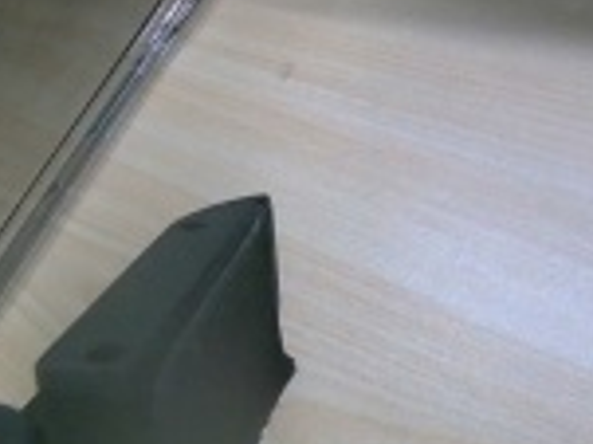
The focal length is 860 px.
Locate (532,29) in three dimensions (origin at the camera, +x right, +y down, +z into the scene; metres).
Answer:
(0.055, -0.046, 0.195)

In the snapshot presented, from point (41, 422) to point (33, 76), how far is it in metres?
0.278

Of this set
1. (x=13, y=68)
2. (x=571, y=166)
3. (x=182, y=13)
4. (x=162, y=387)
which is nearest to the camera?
(x=162, y=387)

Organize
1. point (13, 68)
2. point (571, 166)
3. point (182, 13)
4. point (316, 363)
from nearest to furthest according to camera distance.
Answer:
1. point (571, 166)
2. point (316, 363)
3. point (182, 13)
4. point (13, 68)

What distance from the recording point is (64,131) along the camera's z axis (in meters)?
0.303

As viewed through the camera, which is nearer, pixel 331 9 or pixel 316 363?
pixel 316 363

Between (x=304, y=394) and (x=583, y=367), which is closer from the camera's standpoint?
(x=583, y=367)

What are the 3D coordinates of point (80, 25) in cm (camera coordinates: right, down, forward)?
(-7.6, -7.2, 33.2)

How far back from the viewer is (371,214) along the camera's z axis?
0.660 feet

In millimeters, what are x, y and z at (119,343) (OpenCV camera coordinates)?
(-14, 10, 76)

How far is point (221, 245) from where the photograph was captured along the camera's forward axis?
0.093 metres

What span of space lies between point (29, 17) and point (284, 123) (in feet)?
0.542

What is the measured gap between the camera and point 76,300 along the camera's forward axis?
0.257 metres

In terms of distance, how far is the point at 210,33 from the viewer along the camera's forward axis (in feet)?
0.917

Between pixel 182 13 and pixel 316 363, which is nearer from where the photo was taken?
pixel 316 363

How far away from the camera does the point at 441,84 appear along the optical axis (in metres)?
0.206

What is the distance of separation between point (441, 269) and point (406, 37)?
0.071 meters

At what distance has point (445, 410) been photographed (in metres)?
0.166

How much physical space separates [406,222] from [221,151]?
73mm

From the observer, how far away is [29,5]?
364mm

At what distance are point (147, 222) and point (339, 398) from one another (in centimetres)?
9.4

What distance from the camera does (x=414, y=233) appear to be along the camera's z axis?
0.190m

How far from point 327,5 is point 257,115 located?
0.125 feet
